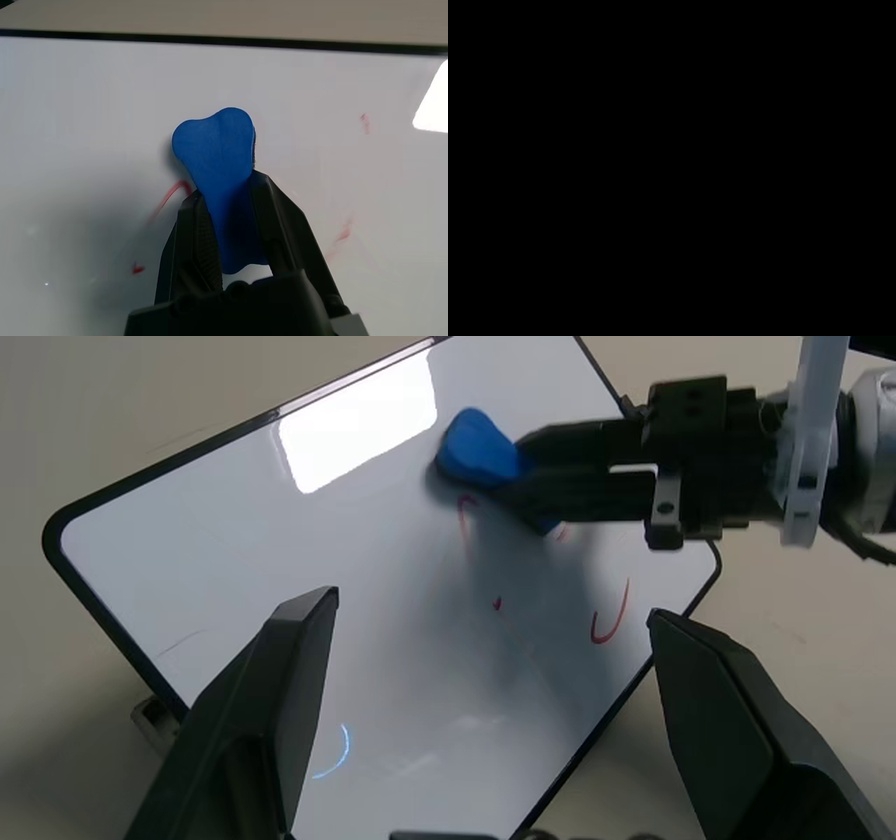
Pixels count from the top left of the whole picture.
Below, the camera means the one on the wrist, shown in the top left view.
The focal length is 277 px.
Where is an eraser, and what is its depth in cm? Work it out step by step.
Location: (217, 183)
Endpoints: (206, 117), (254, 263)
Size in the image = √((254 − 206)² + (263 − 117)²) = 154 px
Physical size ≈ 7.3 cm
Distance from the camera = focal length × physical size / size in the image = 277 × 7.3 / 154 = 13.1 cm
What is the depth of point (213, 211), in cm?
12.4
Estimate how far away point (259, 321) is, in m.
0.060
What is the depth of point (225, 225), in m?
0.125
